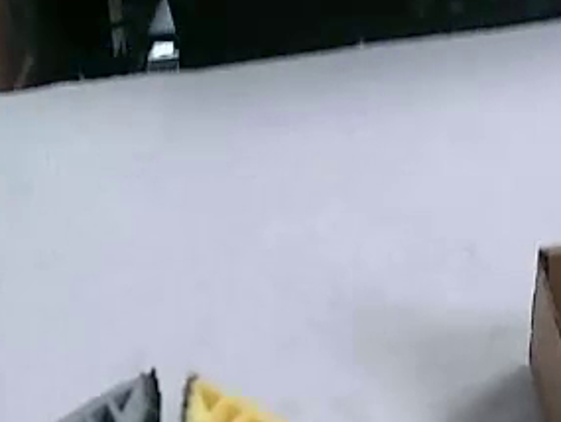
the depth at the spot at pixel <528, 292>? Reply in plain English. Looking through the camera, the spot at pixel <528, 292> is about 325 millimetres away.
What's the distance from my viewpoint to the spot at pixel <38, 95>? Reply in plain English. The distance between the lens and the spot at pixel <38, 95> is 469 millimetres.
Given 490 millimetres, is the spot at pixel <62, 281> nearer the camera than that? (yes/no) Yes
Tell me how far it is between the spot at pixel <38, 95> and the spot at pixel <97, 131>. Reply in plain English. A straight line from the spot at pixel <38, 95> to the spot at pixel <97, 131> would be 55 millimetres long.
